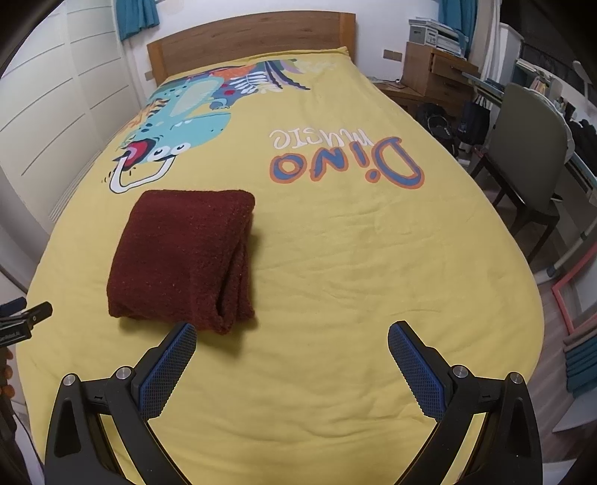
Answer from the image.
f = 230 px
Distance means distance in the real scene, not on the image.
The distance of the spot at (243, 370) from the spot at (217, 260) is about fifteen centimetres.
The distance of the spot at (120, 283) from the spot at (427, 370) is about thirty-seven centimetres.
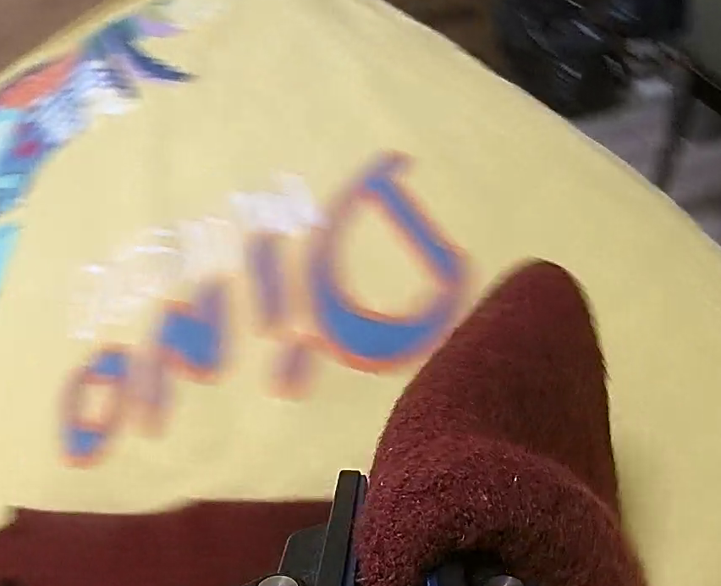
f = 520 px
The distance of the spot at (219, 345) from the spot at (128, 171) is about forty centimetres.
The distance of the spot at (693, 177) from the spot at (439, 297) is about one hundred twelve centimetres.
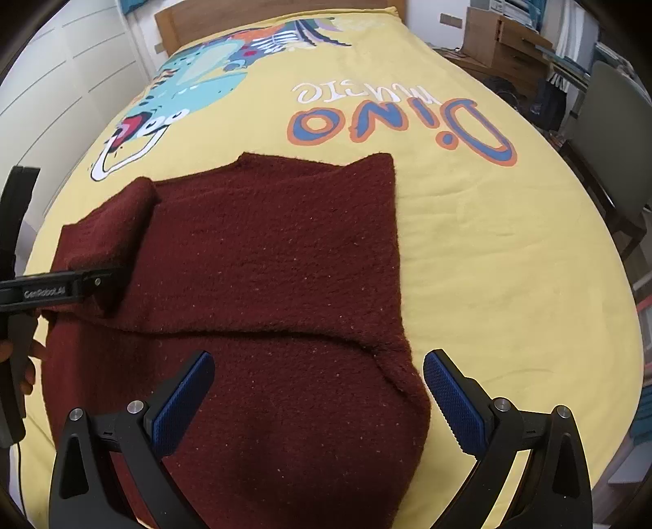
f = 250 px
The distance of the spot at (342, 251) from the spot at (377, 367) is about nine centimetres.
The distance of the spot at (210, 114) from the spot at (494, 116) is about fifty-five centimetres.
